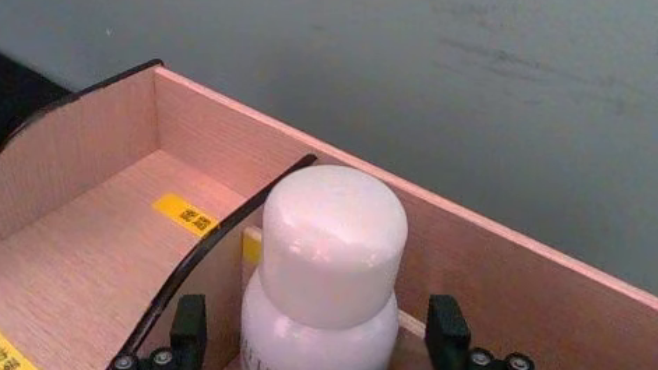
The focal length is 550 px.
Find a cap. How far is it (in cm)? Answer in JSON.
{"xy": [333, 221], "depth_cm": 12.6}
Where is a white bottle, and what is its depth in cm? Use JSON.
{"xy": [317, 305], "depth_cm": 13.0}
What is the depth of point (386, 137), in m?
0.346
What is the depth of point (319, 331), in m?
0.135
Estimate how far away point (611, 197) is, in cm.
27.8
